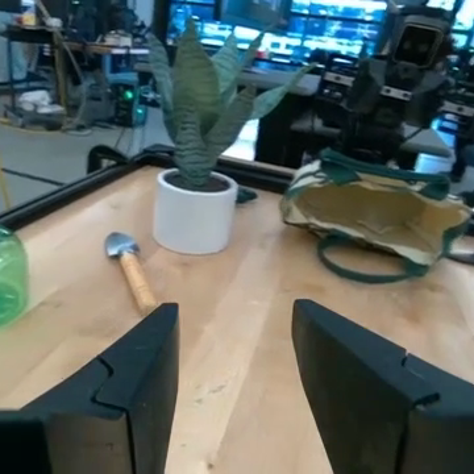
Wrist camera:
Considering the wooden handle and the small trowel, the object closer to the gripper's fingertips is the wooden handle.
To get the white pot at <194, 212> to the position of the small trowel at <120, 245>, move it in camera terms 3.2 inches to the left, 1.4 inches down and 0.2 inches forward.
